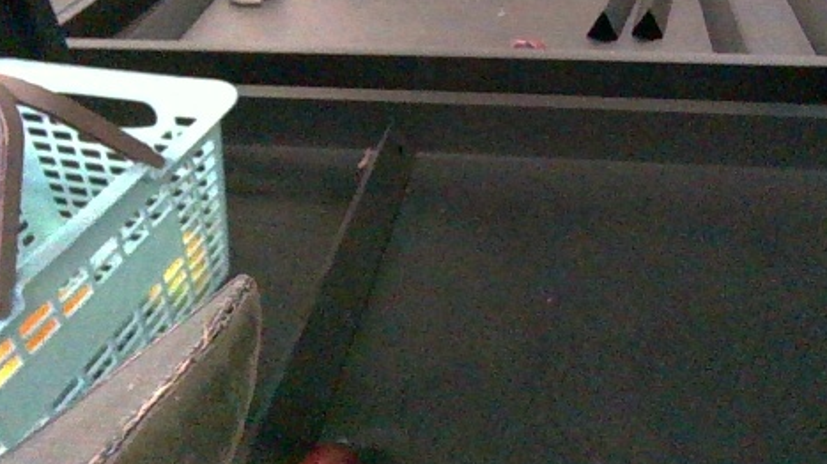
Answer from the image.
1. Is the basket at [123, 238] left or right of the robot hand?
left
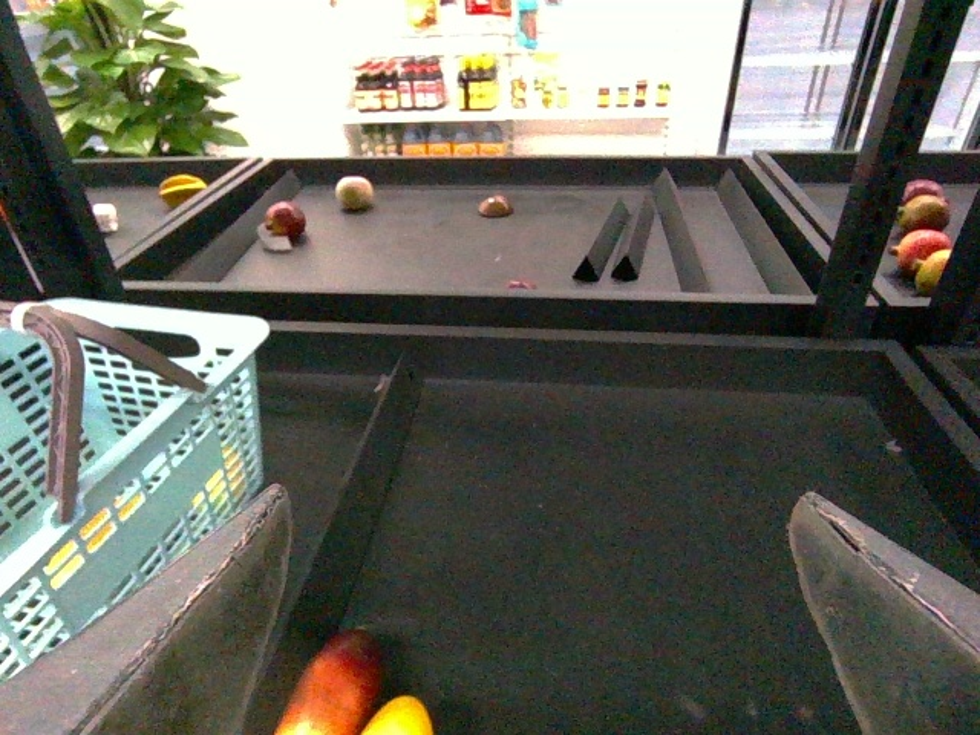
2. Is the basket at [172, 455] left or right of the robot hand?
left
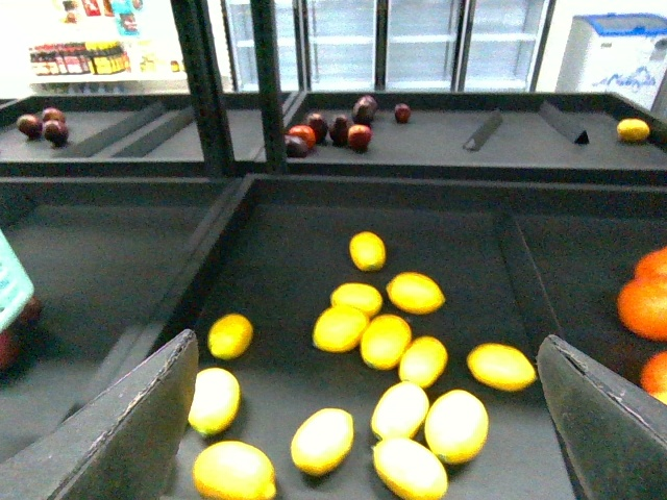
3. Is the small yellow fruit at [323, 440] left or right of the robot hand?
left
